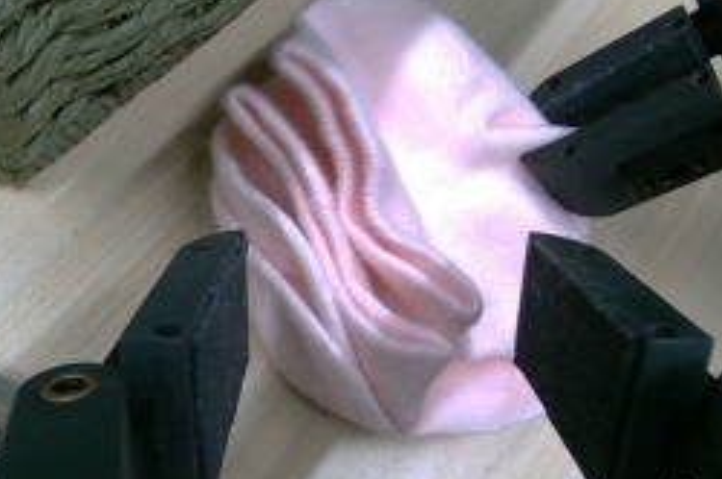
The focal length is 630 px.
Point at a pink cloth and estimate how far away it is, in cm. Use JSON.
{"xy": [379, 194], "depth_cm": 11.9}
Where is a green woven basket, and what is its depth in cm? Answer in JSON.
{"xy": [12, 30], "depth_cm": 9.3}
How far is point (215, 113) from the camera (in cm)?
15.2
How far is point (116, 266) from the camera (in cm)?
13.3
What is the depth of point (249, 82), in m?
0.157
